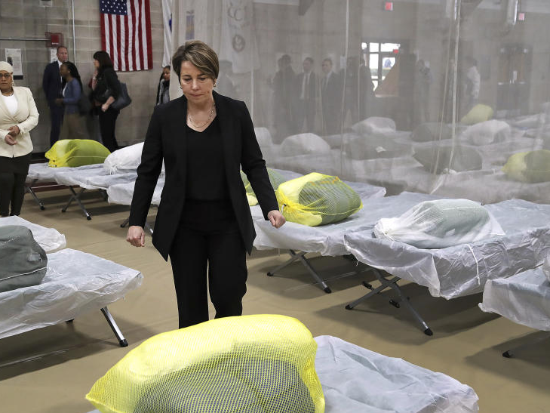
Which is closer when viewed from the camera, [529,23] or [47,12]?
[529,23]

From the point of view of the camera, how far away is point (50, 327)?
10.9 ft

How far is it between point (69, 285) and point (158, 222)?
813mm

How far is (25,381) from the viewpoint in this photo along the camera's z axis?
272 cm

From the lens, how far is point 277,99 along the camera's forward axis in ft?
19.1

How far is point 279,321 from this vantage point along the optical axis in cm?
181

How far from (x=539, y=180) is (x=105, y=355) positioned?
9.51ft

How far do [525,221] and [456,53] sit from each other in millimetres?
1417

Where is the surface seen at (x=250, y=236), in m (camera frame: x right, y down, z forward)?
(-0.08, 0.10, 2.23)

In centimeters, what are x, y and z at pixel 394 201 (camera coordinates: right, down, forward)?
(80, -3, 437)

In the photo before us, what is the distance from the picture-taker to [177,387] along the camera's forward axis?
1.60 meters

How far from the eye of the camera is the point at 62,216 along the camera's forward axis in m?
6.03

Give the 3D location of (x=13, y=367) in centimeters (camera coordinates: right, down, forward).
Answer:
(-114, 70, 285)

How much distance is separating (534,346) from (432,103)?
86.3 inches

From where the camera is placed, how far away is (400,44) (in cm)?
488

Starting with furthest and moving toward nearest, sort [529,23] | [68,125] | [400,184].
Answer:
[68,125] → [400,184] → [529,23]

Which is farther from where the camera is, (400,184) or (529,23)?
(400,184)

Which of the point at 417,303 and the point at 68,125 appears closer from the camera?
the point at 417,303

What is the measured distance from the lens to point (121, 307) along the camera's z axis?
360cm

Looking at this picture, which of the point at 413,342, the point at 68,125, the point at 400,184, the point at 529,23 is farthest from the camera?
the point at 68,125

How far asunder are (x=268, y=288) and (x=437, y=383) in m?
2.04

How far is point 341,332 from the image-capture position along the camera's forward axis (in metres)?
3.21

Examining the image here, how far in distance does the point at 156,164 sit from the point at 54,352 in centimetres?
126
